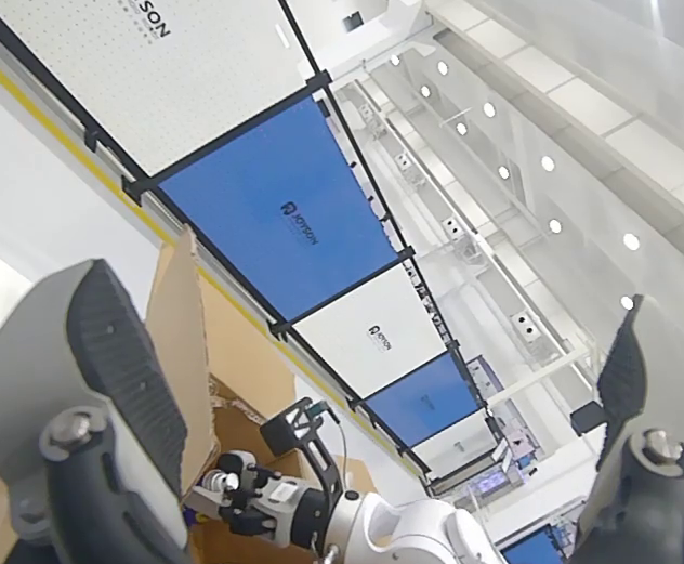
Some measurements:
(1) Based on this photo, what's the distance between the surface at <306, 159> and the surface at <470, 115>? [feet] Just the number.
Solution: 29.2
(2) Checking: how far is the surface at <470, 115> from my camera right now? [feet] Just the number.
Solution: 35.5
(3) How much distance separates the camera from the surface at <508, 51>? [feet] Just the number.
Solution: 33.7
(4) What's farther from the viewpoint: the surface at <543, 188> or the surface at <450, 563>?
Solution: surface at <543, 188>
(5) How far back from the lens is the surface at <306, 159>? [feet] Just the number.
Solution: 9.6
